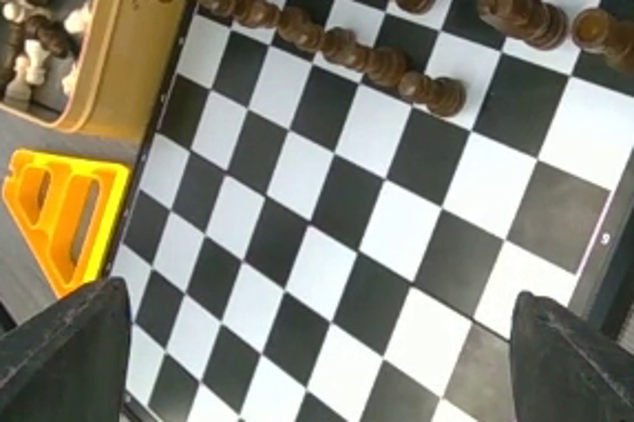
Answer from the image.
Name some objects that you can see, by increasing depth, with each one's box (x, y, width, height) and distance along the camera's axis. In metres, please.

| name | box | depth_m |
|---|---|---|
| brown wooden chess piece | [398, 71, 68, 46] | 0.360 |
| brown wooden chess piece | [323, 29, 86, 59] | 0.386 |
| brown wooden chess piece | [276, 7, 49, 46] | 0.424 |
| yellow plastic object | [2, 150, 128, 146] | 0.566 |

